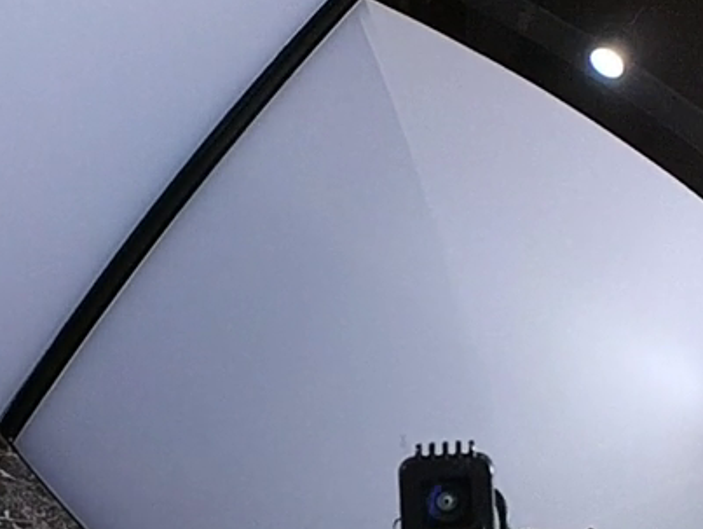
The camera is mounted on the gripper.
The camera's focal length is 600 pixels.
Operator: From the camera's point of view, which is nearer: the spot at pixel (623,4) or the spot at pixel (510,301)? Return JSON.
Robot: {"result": "spot at pixel (510,301)"}
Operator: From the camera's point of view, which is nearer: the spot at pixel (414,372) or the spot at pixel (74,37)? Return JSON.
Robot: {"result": "spot at pixel (74,37)"}
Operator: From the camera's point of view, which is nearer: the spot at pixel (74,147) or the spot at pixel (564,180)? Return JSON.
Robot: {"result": "spot at pixel (74,147)"}
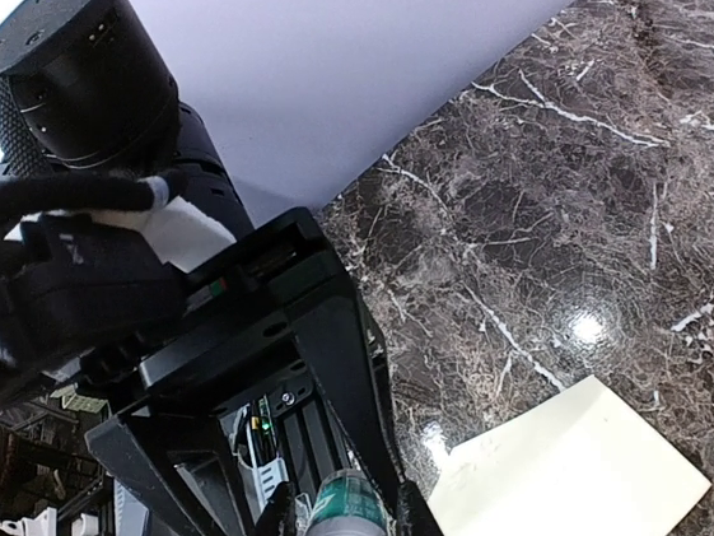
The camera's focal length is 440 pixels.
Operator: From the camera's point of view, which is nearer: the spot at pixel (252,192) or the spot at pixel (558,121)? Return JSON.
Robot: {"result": "spot at pixel (558,121)"}
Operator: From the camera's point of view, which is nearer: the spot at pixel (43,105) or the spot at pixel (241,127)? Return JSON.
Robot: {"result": "spot at pixel (43,105)"}
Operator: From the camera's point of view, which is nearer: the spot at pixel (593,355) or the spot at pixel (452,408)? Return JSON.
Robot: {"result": "spot at pixel (593,355)"}
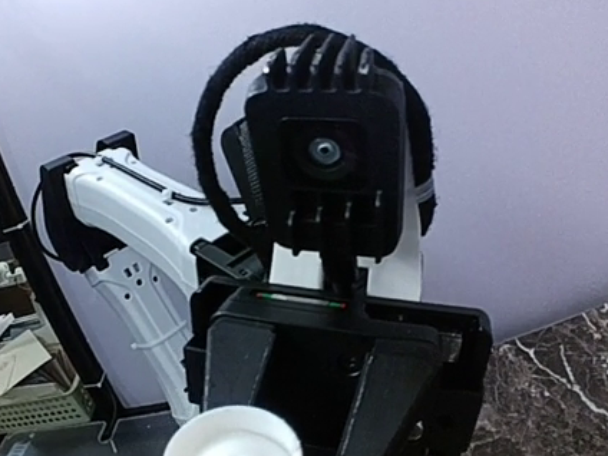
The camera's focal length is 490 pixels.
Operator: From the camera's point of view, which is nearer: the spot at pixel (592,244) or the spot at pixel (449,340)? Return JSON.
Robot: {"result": "spot at pixel (449,340)"}
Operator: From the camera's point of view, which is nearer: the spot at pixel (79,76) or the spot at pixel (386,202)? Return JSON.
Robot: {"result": "spot at pixel (386,202)"}
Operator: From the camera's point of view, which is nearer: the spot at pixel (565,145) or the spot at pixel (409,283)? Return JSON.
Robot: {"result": "spot at pixel (409,283)"}
